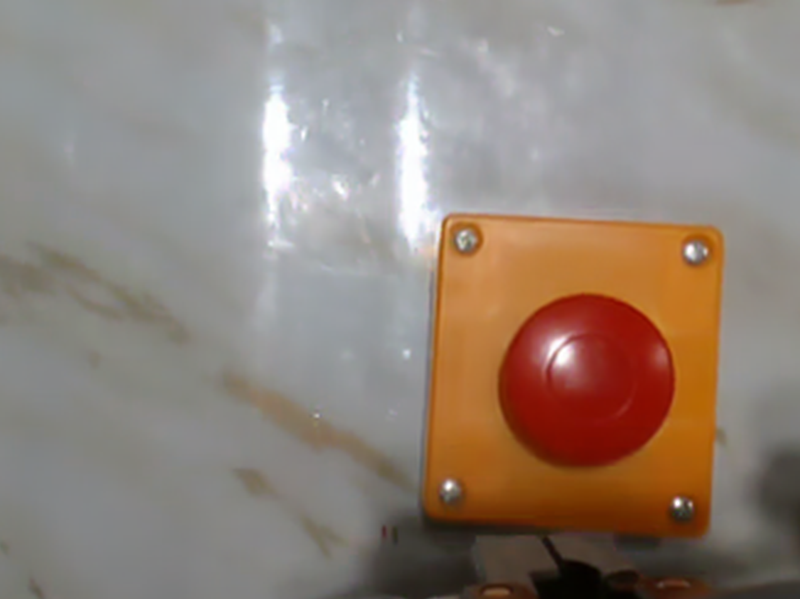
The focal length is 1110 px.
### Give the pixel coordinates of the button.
(590, 379)

